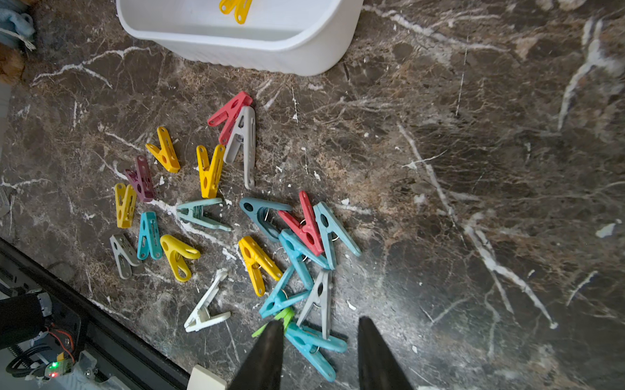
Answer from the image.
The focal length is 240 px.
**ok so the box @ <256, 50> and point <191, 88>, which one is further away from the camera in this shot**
Point <191, 88> is farther.

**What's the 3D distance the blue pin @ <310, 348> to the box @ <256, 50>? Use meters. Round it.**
Around 0.23 m, point to point.

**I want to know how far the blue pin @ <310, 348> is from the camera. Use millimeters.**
The blue pin @ <310, 348> sits about 209 mm away.

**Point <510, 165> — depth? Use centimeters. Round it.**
Depth: 17 cm.

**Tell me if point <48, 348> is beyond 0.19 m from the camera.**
Yes.

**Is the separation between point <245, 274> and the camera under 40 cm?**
Yes.

